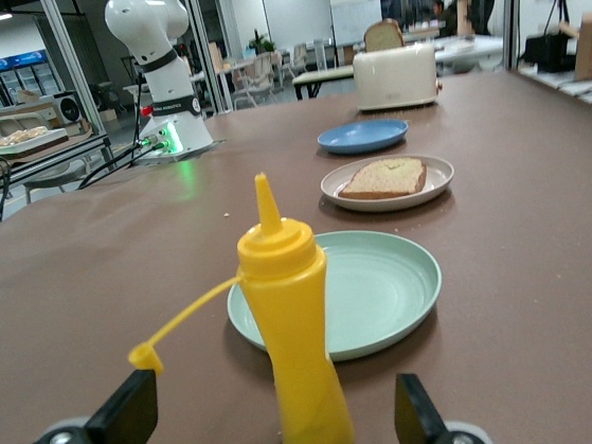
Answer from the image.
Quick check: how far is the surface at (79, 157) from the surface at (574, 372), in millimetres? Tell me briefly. Straight line: 2052 mm.
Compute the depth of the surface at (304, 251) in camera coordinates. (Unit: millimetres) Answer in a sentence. I'd say 192 mm.
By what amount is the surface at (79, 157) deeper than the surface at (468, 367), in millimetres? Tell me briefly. Roughly 1610 mm farther from the camera.
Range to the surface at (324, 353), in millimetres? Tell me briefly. Estimated at 216 mm.
